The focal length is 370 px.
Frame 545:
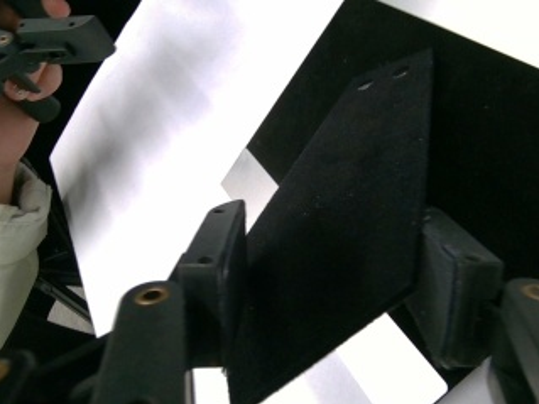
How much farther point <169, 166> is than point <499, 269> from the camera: 8.2 inches.
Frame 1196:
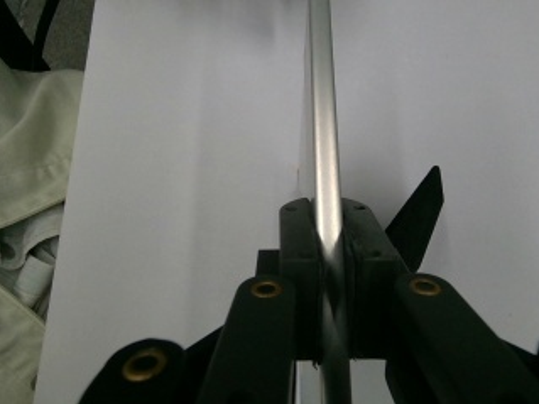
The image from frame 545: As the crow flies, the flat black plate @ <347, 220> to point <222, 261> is 1.2 inches.
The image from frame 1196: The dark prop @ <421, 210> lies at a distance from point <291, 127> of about 4.3 inches.
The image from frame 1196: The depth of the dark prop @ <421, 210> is 9.6 inches.
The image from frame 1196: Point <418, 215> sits 9.5 inches from the camera.
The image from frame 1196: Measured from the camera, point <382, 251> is 3.1 inches away.
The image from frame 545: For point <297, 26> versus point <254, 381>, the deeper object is point <297, 26>.
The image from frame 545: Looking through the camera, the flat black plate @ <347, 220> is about 3.4 inches away.
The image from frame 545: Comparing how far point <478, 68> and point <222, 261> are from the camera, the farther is point <478, 68>.
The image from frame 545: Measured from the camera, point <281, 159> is 8.0 inches away.
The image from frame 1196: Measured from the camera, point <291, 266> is 3.1 inches away.
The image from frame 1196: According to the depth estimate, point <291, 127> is 10.7 inches from the camera.
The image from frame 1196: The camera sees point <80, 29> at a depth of 42.4 inches.
